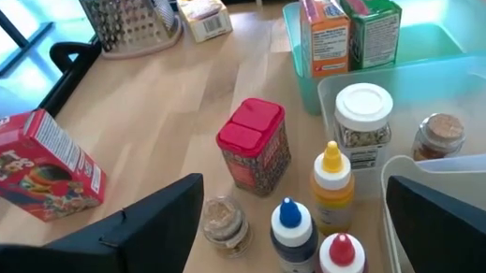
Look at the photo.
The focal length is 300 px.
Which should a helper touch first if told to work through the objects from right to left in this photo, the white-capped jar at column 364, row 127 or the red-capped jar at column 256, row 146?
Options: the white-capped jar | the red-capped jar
the white-capped jar
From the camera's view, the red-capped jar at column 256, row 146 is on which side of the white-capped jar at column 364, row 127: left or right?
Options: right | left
left
